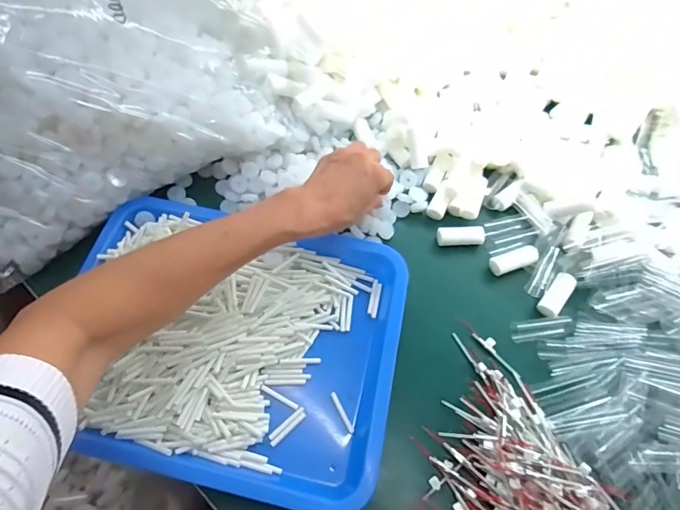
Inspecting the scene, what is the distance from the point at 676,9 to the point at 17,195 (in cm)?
87.4

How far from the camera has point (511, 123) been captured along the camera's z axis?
1.936ft

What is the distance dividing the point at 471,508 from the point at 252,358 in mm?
235

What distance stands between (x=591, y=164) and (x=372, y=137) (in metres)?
0.278

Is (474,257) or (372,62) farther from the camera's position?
(372,62)

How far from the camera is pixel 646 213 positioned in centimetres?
49.4

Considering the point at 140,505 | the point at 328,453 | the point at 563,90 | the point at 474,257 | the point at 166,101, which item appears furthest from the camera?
the point at 140,505

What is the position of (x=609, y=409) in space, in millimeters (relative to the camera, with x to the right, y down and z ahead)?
(243, 140, 397)

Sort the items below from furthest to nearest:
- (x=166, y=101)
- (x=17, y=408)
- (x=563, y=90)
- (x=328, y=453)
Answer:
(x=563, y=90) > (x=166, y=101) > (x=328, y=453) > (x=17, y=408)

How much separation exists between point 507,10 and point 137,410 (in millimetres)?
724

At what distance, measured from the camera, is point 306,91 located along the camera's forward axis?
0.527m

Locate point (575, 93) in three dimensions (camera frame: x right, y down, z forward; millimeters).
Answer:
(316, -216, 597)

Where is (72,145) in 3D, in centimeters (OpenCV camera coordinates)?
(-27.1, -11.1, 43.1)

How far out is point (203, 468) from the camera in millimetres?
370

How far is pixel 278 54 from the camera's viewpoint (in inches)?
20.46

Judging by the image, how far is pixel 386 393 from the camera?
39.5 centimetres

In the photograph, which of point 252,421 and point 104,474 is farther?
point 104,474

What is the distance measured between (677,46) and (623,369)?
47.5 cm

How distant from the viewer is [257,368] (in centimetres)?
41.4

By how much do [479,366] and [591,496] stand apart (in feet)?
0.442

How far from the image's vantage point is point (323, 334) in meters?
0.447

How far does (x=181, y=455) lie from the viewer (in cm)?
37.0

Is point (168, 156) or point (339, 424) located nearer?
point (339, 424)
